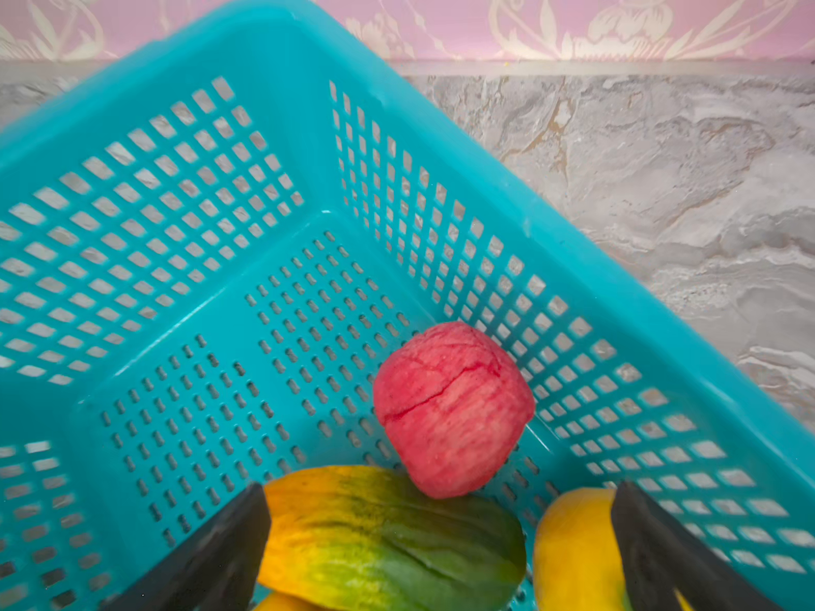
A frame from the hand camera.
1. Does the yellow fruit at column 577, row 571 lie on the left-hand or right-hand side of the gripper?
right
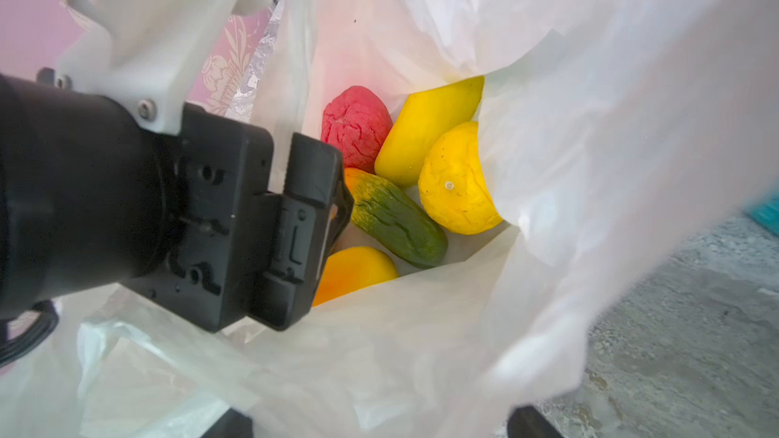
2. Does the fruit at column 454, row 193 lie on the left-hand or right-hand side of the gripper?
right
